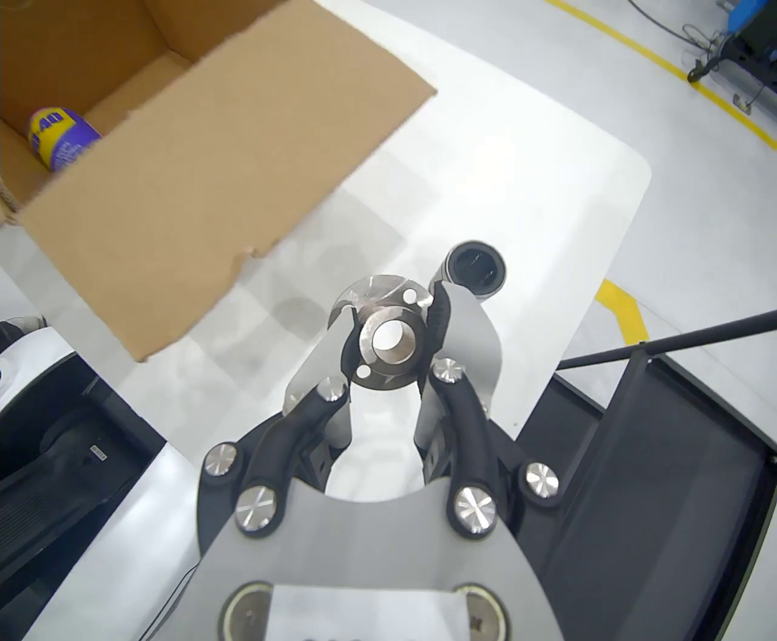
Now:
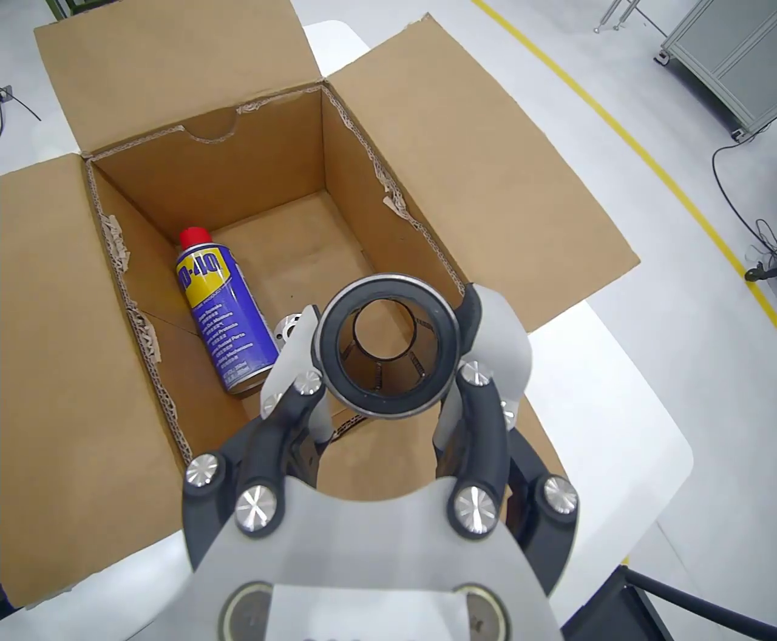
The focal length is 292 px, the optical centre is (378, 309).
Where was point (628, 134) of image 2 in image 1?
out of view
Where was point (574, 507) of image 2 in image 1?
on the gripper
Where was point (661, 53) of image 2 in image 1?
out of view
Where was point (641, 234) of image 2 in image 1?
[572, 70]
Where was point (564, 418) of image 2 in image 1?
[487, 161]
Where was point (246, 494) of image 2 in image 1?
on the gripper
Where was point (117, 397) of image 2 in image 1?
out of view
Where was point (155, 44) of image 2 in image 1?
out of view
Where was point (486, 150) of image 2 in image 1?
out of view
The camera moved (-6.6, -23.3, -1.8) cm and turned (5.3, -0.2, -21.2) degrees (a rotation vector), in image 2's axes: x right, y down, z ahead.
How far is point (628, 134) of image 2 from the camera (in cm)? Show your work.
In image 1: out of view, so can't triangulate
Depth by eye ≈ 162.4 cm
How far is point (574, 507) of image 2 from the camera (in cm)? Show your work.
In image 1: it moves with the camera, so can't triangulate
Depth by eye ≈ 6.7 cm
